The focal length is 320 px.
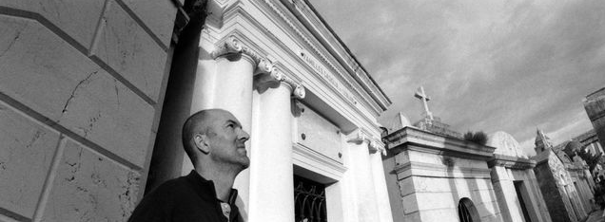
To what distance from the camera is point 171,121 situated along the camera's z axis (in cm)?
381

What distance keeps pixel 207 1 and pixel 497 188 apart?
421 inches

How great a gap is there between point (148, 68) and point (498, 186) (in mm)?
11341

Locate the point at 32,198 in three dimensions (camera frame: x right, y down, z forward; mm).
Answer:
(-1415, 462, 1698)

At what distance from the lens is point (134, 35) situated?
264 centimetres

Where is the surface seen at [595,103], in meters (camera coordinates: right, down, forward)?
(12.54, -0.31, 13.25)

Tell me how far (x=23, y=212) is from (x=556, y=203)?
15.8m

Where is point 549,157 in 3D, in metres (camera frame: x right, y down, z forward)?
(10.42, 1.95, 13.09)

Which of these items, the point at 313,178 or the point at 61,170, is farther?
the point at 313,178

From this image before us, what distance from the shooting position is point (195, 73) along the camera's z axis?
4.00m

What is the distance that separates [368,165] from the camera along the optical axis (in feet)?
20.9

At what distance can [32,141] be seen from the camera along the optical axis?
1780 millimetres

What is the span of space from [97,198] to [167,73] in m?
1.86

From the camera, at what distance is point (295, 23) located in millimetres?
5462

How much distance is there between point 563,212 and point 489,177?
15.7 ft

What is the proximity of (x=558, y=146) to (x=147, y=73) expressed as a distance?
27.2 metres

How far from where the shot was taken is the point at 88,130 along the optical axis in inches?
82.2

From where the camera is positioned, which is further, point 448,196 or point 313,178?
point 448,196

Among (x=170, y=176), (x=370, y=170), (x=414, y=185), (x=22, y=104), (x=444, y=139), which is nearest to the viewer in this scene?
(x=22, y=104)

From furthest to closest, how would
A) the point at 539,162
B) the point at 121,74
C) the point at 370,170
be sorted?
the point at 539,162 → the point at 370,170 → the point at 121,74

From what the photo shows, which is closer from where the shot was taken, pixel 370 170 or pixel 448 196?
pixel 370 170

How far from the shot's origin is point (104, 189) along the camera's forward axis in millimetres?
2119

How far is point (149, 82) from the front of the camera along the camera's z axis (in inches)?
107
